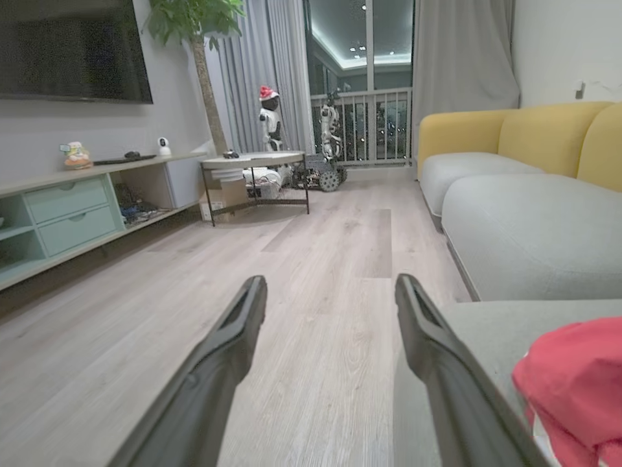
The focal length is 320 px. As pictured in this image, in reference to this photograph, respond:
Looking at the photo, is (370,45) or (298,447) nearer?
(298,447)

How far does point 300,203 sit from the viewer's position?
254.6 centimetres

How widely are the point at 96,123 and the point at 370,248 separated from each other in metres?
1.851

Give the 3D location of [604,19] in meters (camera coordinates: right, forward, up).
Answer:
(1.617, 1.637, 1.183)

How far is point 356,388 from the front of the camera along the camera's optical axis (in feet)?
2.673

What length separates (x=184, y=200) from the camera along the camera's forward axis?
2308 millimetres

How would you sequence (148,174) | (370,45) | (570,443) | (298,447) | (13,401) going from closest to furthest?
(570,443)
(298,447)
(13,401)
(148,174)
(370,45)

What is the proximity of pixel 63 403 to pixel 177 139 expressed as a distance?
231.3 centimetres

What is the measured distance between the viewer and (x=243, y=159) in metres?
2.356

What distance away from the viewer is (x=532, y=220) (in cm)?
83.9

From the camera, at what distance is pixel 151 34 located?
8.237ft

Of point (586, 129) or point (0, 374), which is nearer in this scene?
point (0, 374)

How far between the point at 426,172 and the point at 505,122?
73.0 centimetres

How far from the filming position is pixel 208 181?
237.8 cm

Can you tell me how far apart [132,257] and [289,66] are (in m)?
2.657

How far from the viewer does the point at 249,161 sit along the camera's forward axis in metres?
2.272

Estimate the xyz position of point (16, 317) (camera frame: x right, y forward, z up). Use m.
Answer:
(-1.216, 1.374, -0.347)

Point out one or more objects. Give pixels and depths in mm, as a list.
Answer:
- seat (497,325): 442 mm
